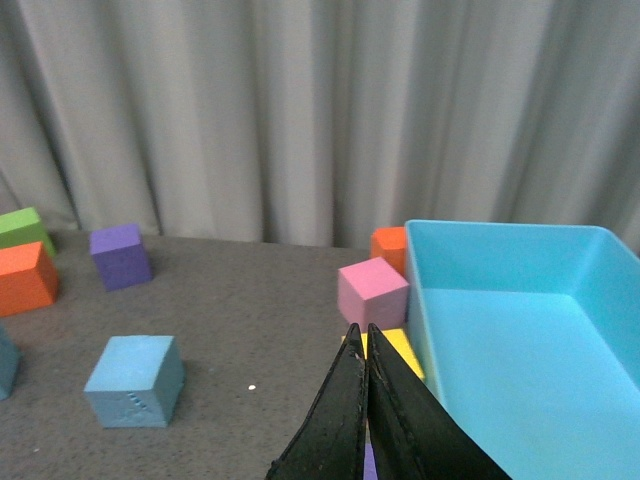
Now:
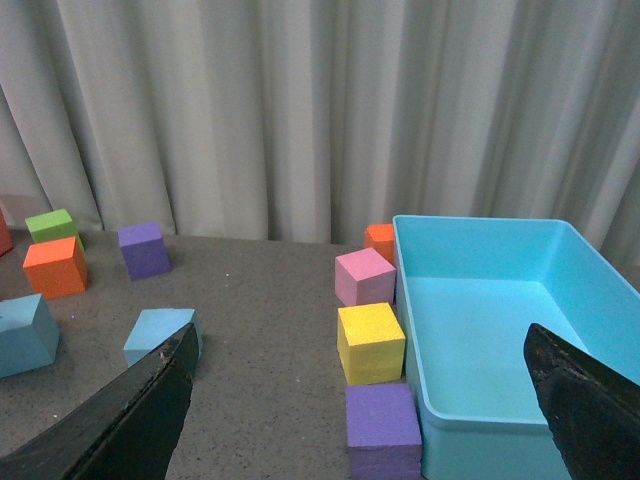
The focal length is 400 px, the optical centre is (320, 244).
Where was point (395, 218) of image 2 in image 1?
[408, 223]
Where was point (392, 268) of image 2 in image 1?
[405, 283]
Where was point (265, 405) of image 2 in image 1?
[256, 454]
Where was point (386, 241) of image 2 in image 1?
[397, 249]
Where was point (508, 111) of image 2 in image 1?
[539, 98]
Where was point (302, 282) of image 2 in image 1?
[301, 294]
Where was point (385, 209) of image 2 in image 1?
[394, 207]
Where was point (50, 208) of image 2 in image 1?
[17, 205]
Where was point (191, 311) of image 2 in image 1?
[169, 338]
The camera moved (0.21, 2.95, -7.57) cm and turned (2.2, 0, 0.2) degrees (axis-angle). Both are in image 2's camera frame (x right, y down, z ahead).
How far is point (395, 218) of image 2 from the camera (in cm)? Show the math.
Match in image 1: (408, 223)
Lens distortion: small
Corrected for the turn = (408, 223) rotated by (-2.2, 0, -0.2) degrees = (408, 238)
Disparity in y = 238 - 218 = 20 px
Pixels from centre = 238 - 244 = -6 px
Depth = (focal length · move down - pixels from centre · move ahead) / disparity = (400 · 2.95 - (-6) · (-7.57)) / 20 = (1180 - 45.42) / 20 = 1134.58 / 20 = 56.7 cm
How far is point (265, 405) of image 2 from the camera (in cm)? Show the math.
Match in image 1: (256, 454)
Lens distortion: small
Corrected for the turn = (256, 454) rotated by (-2.2, 0, -0.2) degrees = (255, 474)
Disparity in y = 474 - 405 = 69 px
Pixels from centre = 474 - 244 = 230 px
Depth = (focal length · move down - pixels from centre · move ahead) / disparity = (400 · 2.95 - 230 · (-7.57)) / 69 = (1180 - (-1741.1)) / 69 = 2921.1 / 69 = 42.3 cm
